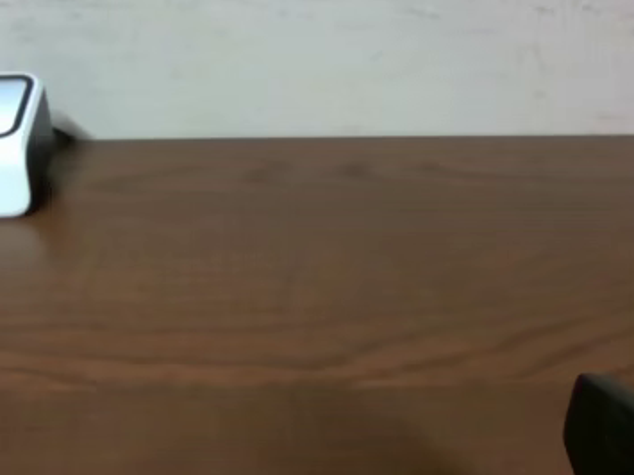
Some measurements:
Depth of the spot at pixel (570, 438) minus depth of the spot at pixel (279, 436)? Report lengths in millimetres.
approximately -194 millimeters
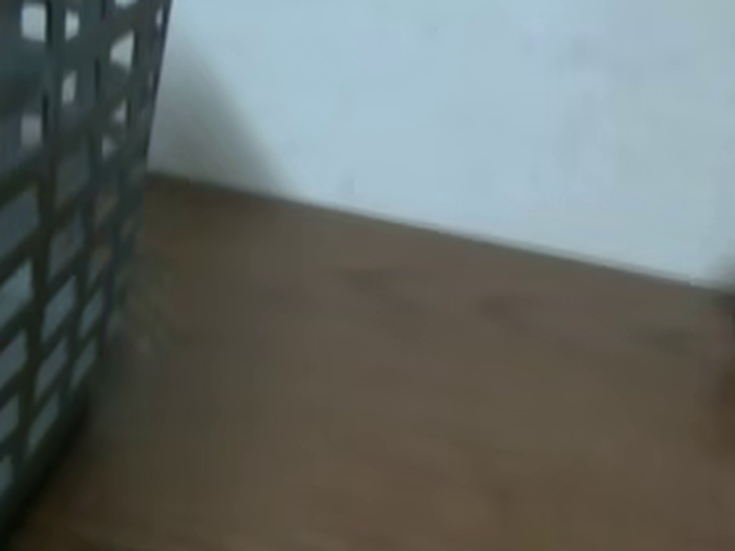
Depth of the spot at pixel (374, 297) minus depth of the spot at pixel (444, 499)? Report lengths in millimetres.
approximately 151 millimeters
